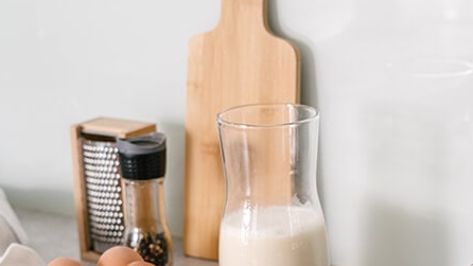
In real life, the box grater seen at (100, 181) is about 0.14 m long.
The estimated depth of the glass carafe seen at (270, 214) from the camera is 1.36 m.
